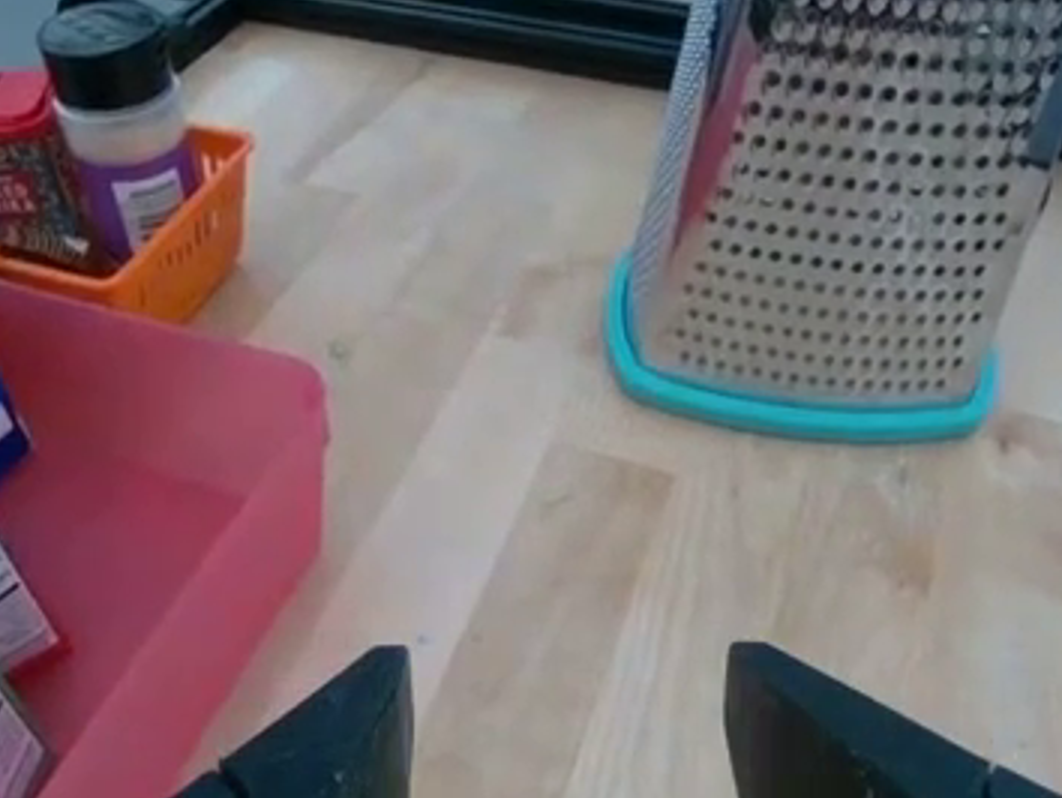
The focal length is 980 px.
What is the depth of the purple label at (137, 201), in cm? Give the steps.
Real size ≈ 4.2 cm
Edge pixels: (87, 212), (192, 190)
Size in the image = √((192 − 87)² + (212 − 190)²) = 107 px
Distance = focal length × real size / size in the image = 980 × 4.2 / 107 = 38.5 cm
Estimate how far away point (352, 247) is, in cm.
45.3
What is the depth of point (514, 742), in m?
0.29
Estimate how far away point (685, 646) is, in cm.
31.2
